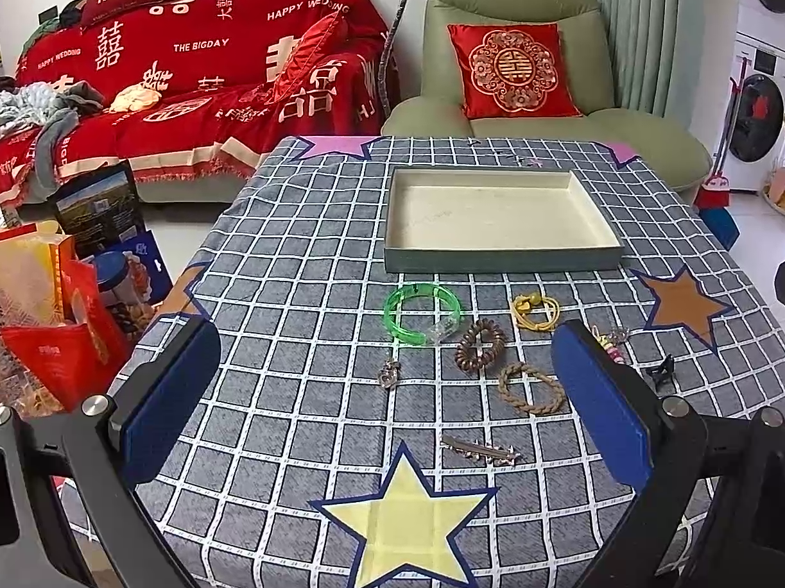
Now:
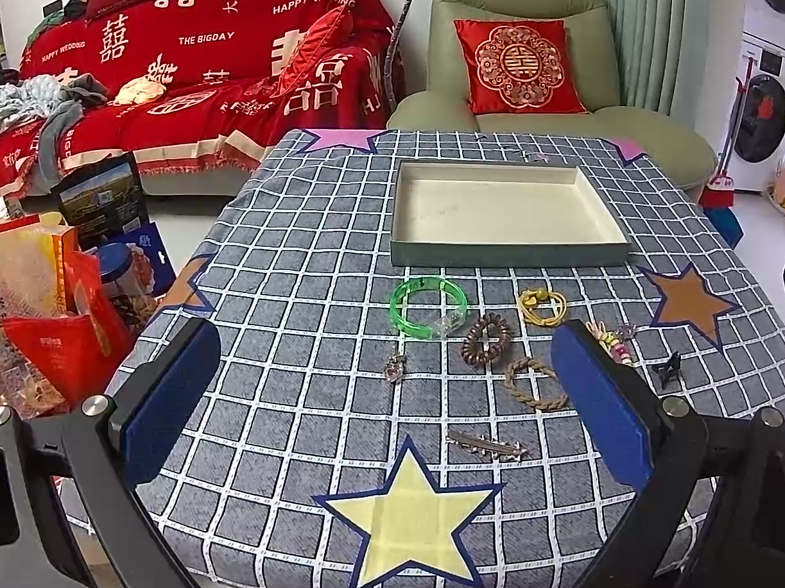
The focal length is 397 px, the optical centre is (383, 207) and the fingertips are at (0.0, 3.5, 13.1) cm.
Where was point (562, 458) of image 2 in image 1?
[556, 462]
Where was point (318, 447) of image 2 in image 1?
[314, 453]
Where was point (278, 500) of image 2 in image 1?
[275, 505]
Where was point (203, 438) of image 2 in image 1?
[200, 445]
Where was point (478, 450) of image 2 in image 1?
[471, 455]
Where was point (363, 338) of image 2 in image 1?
[358, 345]
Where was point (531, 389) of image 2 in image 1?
[525, 394]
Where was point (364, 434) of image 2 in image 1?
[359, 440]
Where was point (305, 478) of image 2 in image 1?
[302, 484]
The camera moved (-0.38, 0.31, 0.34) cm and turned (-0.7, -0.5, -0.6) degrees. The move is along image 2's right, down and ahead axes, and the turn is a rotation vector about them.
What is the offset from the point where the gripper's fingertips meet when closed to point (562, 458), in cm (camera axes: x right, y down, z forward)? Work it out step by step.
Same point in image 1: (556, 462)
Lens distortion: too large to triangulate
Estimated depth ~ 23.7 cm
Right of the camera ~ 13.7 cm
Down from the camera ~ 19.3 cm
Offset = (right, down, depth) - fingertips = (13.7, 19.3, 23.7) - (0.0, 3.5, 13.1) = (13.7, 15.8, 10.6) cm
Is that point where the fingertips would close? no
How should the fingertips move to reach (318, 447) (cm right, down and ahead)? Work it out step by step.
Same point in image 1: (314, 453)
Lens distortion: too large to triangulate
Estimated depth ~ 26.1 cm
Right of the camera ~ -5.0 cm
Down from the camera ~ 18.3 cm
Offset = (right, down, depth) - fingertips = (-5.0, 18.3, 26.1) - (0.0, 3.5, 13.1) = (-5.0, 14.8, 13.0) cm
Is that point where the fingertips would close? no
